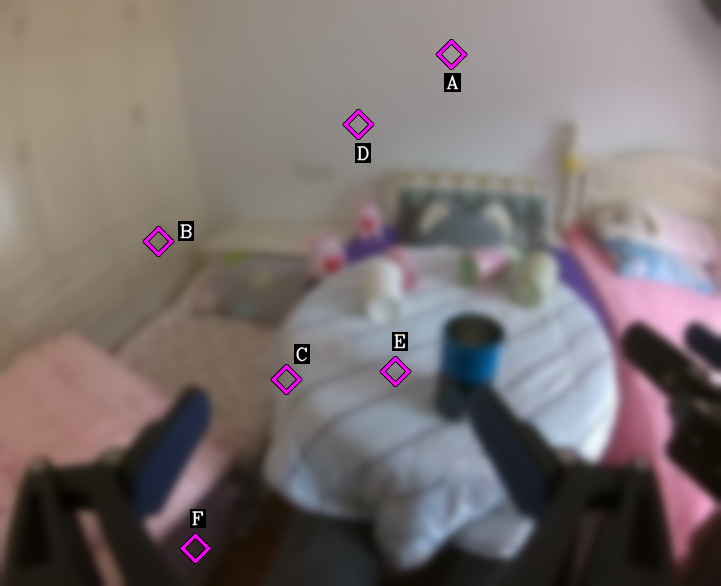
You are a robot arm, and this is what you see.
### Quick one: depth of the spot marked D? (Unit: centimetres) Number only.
140.5

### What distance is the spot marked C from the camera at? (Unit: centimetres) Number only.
42.4

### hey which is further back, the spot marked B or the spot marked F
spot marked B

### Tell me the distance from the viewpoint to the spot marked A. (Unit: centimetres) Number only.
107.2

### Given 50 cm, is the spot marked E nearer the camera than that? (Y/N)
Y

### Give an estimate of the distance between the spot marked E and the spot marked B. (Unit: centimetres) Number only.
190.2

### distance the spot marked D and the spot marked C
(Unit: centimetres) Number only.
138.2

